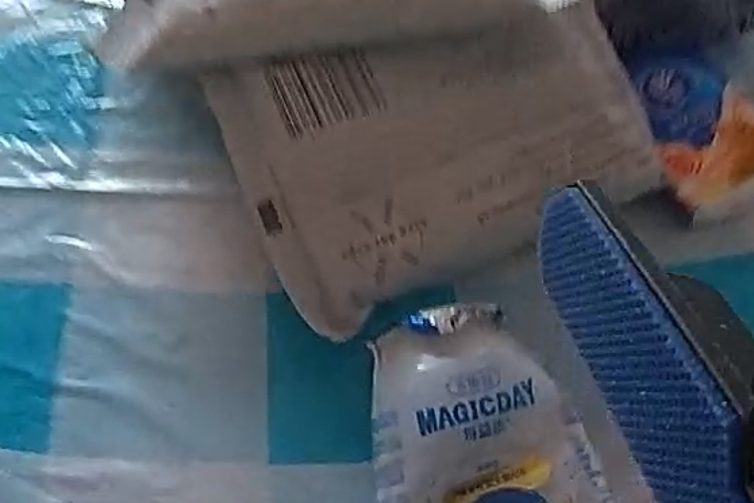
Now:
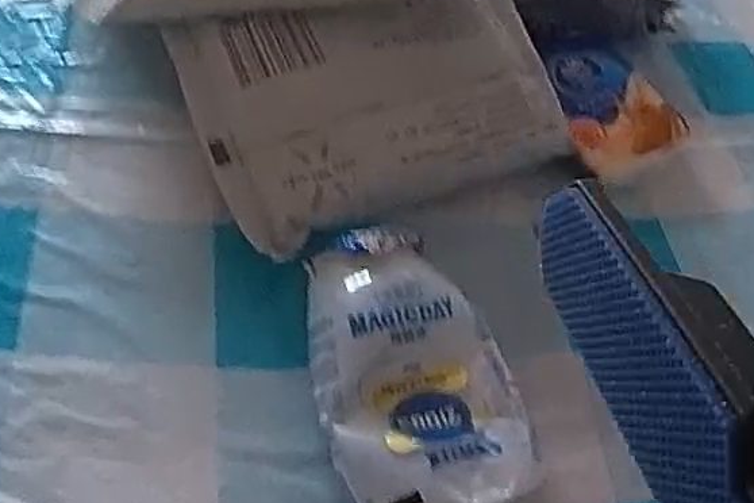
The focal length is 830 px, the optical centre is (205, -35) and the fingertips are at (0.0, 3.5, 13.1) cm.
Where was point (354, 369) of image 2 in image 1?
[422, 471]
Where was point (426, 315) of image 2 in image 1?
[504, 405]
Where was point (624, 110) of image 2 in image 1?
[721, 130]
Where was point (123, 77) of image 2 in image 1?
[162, 124]
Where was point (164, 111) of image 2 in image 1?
[206, 163]
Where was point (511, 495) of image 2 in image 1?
out of view
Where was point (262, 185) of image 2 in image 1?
[319, 256]
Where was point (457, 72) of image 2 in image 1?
[536, 107]
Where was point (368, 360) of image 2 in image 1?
[438, 461]
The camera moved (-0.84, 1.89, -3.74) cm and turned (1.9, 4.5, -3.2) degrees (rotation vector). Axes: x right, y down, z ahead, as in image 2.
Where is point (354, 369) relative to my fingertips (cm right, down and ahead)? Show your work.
Same point in image 1: (422, 471)
Lens distortion: too large to triangulate
Depth ~ 20.0 cm
Right of the camera ~ 4.0 cm
Down from the camera ~ 10.8 cm
Offset = (right, down, depth) - fingertips = (4.0, 10.8, 20.0) - (0.0, 3.5, 13.1) = (4.0, 7.3, 6.9) cm
Would closing now pinch that exact spot? no
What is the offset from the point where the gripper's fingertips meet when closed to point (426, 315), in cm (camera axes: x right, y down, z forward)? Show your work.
Same point in image 1: (504, 405)
Lens distortion: too large to triangulate
Depth ~ 21.1 cm
Right of the camera ~ 6.2 cm
Down from the camera ~ 9.8 cm
Offset = (right, down, depth) - fingertips = (6.2, 9.8, 21.1) - (0.0, 3.5, 13.1) = (6.2, 6.3, 8.0) cm
Would closing now pinch that exact spot? no
